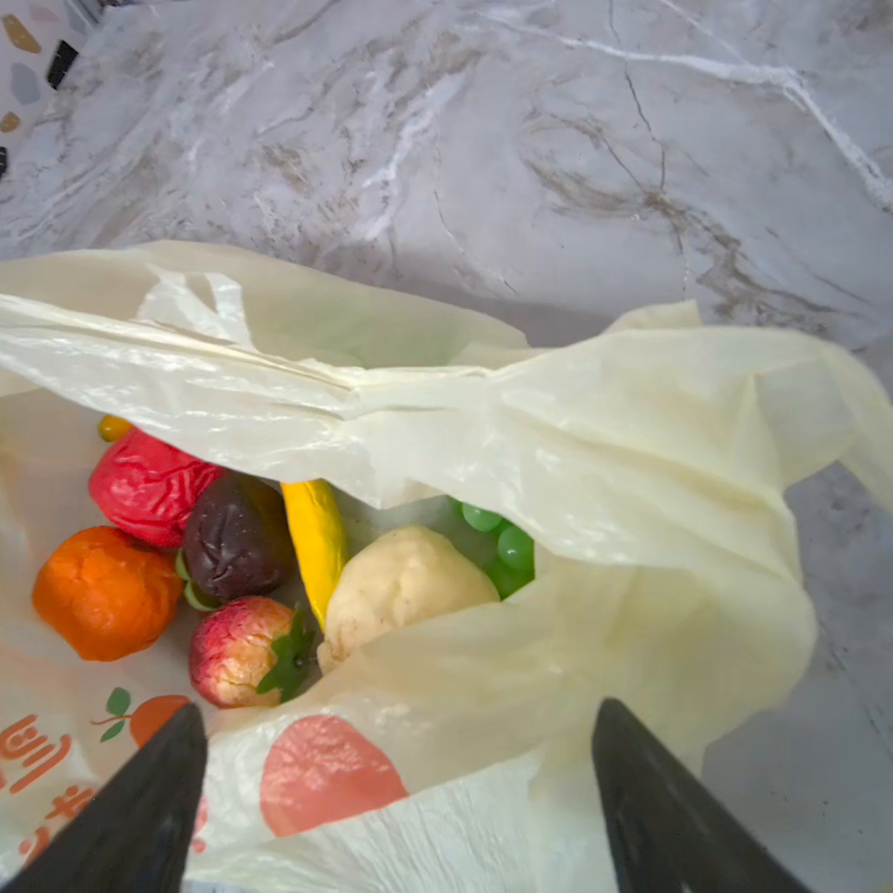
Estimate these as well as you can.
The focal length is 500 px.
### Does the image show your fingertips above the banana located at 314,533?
No.

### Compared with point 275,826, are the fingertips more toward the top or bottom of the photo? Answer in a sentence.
The fingertips are closer to the top edge than point 275,826.

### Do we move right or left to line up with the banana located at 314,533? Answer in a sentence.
Horizontally, the banana located at 314,533 is offset from the gripper to the left.

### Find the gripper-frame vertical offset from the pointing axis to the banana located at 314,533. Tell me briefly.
You'd move 5.6cm down.

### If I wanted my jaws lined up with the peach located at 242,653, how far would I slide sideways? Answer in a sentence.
The lateral offset of the peach located at 242,653 from the gripper fingertips is 7.2cm to the left.

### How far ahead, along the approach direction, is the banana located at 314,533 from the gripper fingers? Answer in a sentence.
Projected onto the approach axis, the distance from the fingertips to the banana located at 314,533 comes to 13.6cm.

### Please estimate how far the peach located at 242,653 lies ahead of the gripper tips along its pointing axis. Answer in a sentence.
Counting only the direction the gripper points, the peach located at 242,653 is ahead of the jaw tips by 9.9cm.

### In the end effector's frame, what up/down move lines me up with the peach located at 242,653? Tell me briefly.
Move 9.1cm down.

